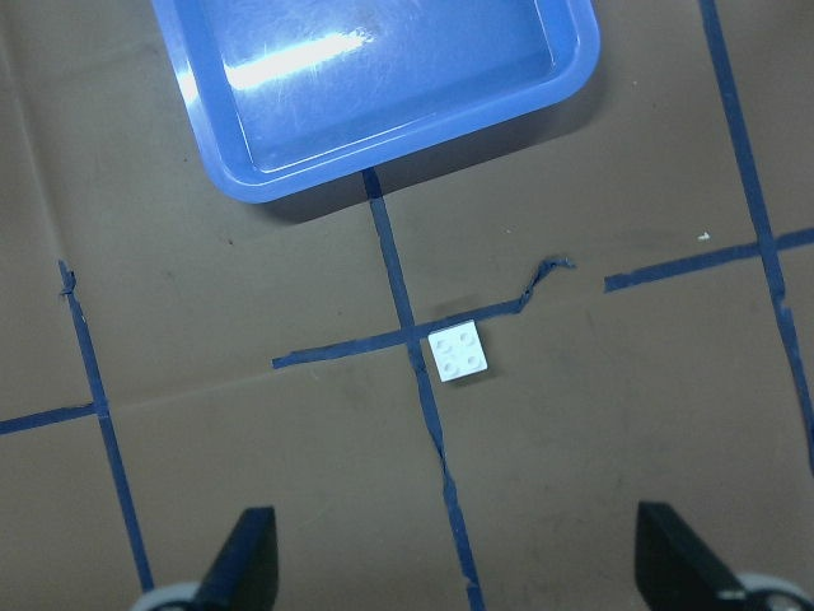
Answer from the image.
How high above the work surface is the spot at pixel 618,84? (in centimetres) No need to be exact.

0

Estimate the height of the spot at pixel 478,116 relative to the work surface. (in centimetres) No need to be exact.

3

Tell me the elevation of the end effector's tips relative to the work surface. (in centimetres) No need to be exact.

25

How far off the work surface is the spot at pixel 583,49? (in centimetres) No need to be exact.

3

